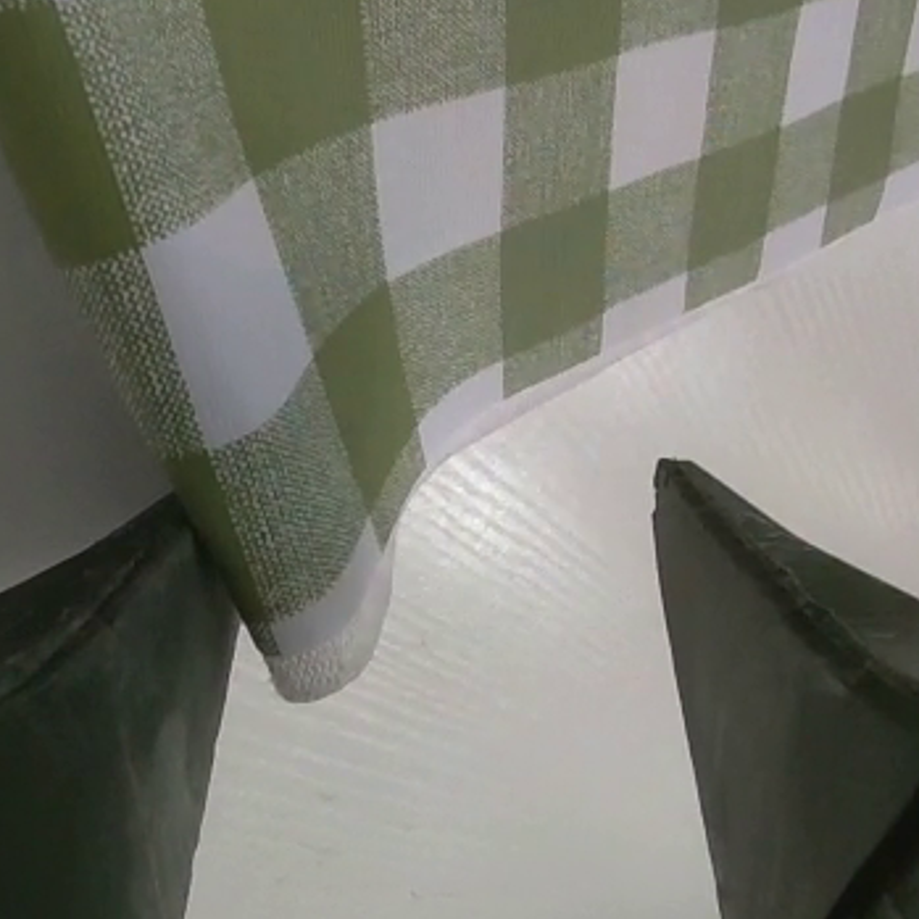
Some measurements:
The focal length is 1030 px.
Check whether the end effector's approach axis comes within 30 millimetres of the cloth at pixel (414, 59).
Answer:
No.
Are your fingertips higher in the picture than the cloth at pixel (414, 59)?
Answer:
No.
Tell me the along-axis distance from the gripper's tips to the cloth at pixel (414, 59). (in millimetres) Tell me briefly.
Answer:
About 38 millimetres.
